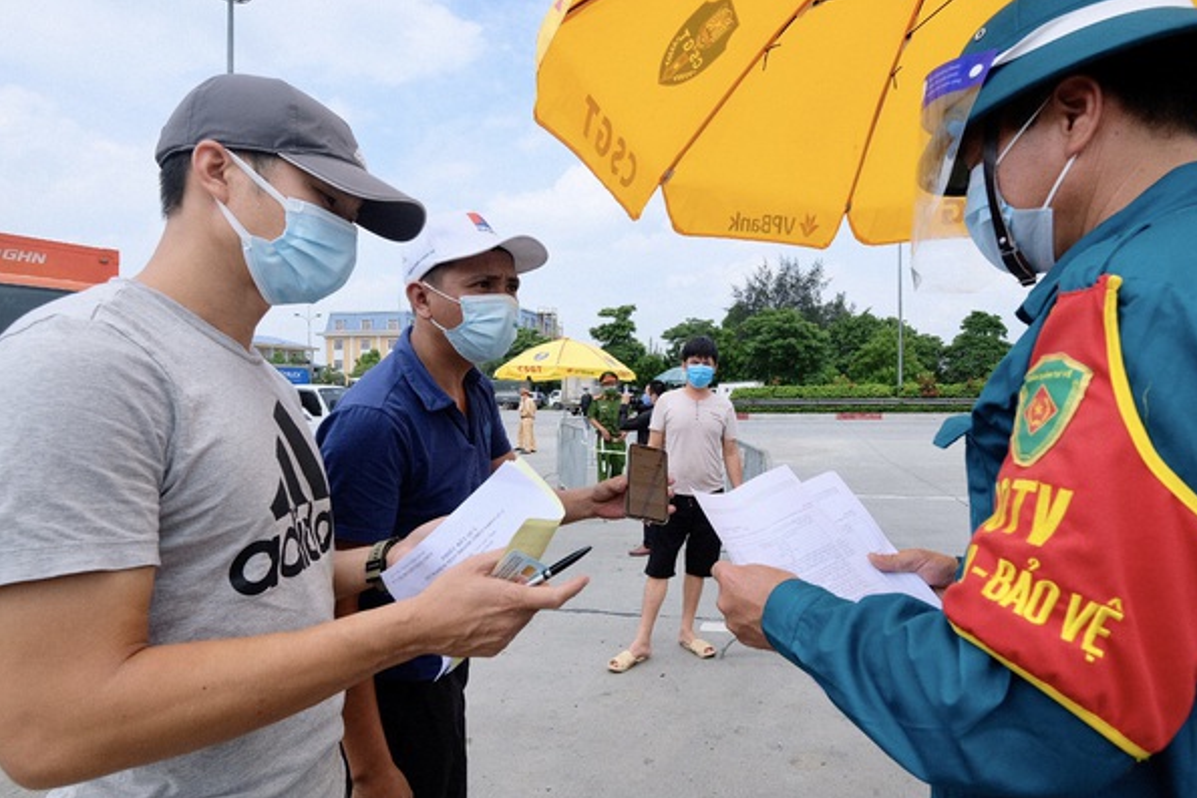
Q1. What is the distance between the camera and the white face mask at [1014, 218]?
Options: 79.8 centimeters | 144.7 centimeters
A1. 79.8 centimeters

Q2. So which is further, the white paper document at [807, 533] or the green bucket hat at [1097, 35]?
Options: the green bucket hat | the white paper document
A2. the white paper document

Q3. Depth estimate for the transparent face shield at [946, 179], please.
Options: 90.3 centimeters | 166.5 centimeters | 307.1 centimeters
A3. 90.3 centimeters

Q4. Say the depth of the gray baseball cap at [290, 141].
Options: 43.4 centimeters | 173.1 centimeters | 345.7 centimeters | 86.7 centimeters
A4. 86.7 centimeters

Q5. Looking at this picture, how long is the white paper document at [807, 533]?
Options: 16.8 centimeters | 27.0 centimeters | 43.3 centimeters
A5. 27.0 centimeters

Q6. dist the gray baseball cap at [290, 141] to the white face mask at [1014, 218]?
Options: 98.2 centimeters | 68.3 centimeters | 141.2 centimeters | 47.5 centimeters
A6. 68.3 centimeters

